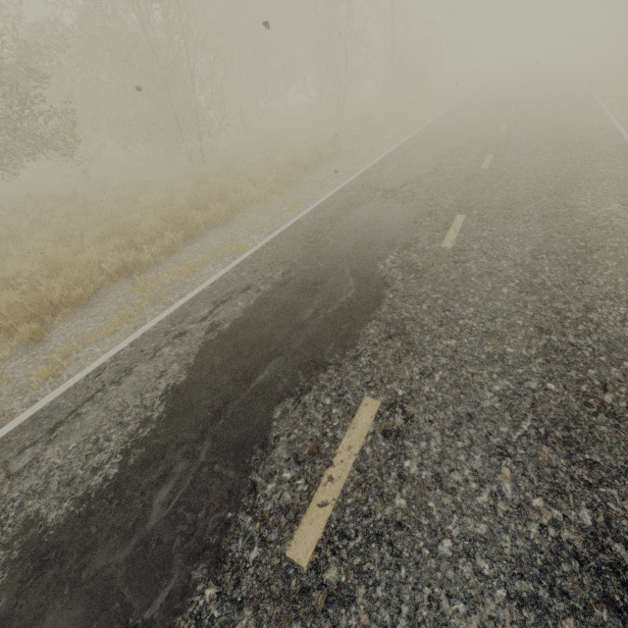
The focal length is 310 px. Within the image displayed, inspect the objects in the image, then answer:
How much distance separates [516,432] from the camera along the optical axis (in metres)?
2.75

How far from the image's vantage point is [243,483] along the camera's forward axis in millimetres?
2666

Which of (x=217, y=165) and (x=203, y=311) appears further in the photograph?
(x=217, y=165)

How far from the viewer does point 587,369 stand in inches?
126

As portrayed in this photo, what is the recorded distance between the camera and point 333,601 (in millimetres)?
2010

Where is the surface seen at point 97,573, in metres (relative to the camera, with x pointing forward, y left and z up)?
(2.28, 1.57, -1.89)

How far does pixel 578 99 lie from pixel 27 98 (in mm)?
23312

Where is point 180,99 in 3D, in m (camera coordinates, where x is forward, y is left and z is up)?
(13.94, 5.95, 9.52)

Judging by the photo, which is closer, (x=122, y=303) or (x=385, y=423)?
(x=385, y=423)

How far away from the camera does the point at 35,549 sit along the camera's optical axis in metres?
2.47

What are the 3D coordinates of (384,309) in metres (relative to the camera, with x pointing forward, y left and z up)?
(4.29, -0.96, 0.06)

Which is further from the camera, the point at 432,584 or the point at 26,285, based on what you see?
the point at 26,285

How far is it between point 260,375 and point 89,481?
5.96 ft

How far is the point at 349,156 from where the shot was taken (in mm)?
12930

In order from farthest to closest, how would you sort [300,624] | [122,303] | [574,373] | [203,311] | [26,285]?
[26,285], [122,303], [203,311], [574,373], [300,624]

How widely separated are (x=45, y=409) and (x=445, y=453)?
14.5 ft

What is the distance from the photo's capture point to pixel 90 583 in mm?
2240

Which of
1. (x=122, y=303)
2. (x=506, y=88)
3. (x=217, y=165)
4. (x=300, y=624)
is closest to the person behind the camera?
(x=300, y=624)

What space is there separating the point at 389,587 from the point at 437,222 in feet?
19.4

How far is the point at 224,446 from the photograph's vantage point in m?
2.96

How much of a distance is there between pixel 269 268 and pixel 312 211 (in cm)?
290

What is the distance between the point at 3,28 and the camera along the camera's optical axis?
1047 cm
